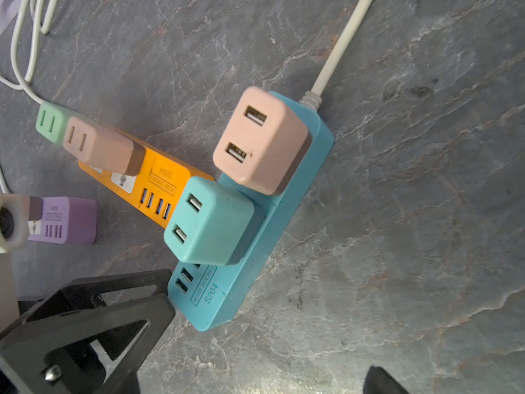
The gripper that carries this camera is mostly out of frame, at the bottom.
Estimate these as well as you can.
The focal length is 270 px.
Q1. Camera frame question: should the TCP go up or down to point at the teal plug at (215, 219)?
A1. up

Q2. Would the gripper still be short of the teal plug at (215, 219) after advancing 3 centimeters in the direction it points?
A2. yep

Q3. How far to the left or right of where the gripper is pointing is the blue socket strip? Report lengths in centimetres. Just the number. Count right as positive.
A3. -3

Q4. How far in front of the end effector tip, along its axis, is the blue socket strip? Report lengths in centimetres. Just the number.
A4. 9

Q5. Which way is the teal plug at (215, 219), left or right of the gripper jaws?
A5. left

